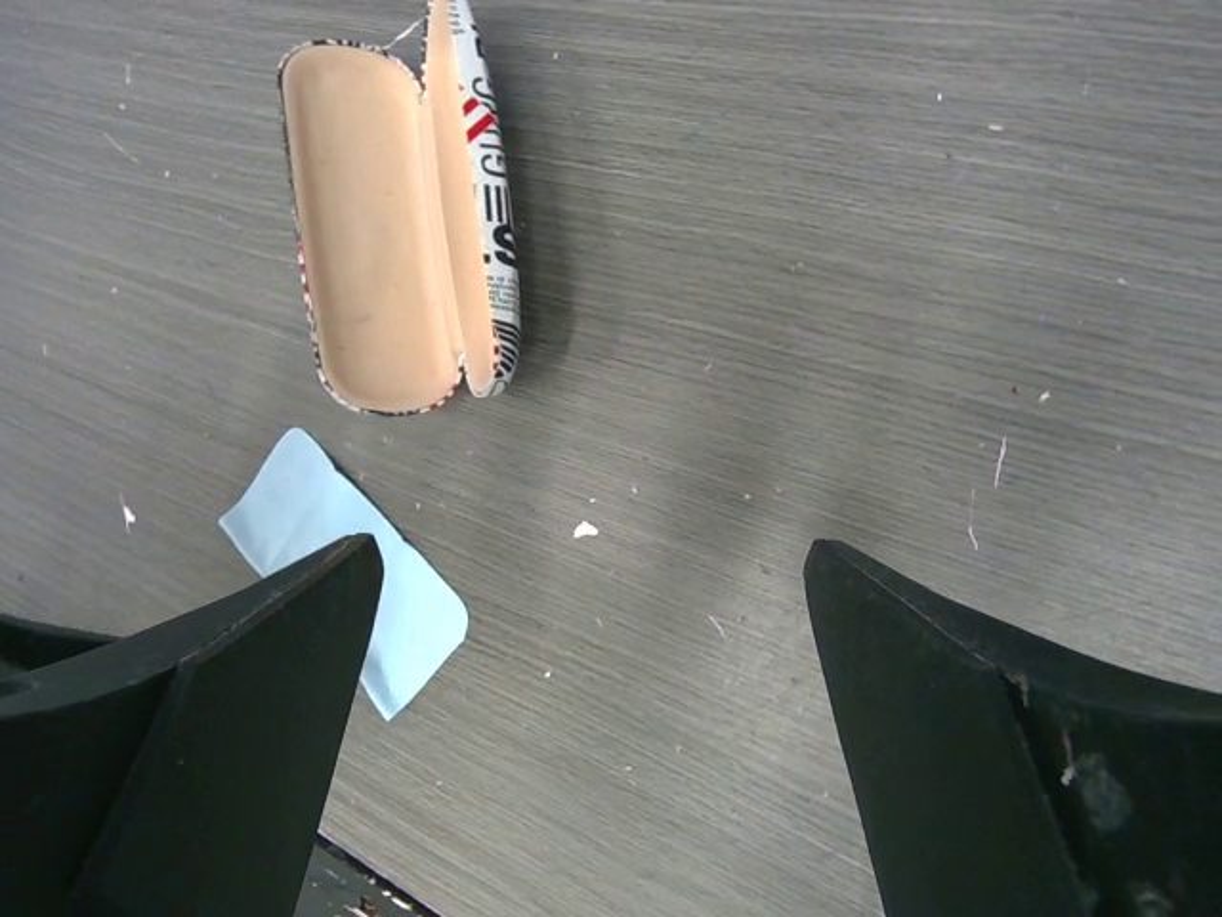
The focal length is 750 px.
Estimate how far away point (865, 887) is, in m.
0.264
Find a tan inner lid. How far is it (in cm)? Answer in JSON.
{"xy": [375, 205], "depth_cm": 31.0}
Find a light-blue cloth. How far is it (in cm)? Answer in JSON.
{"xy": [298, 505], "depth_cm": 36.5}
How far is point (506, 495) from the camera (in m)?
0.320
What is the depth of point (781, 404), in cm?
27.5
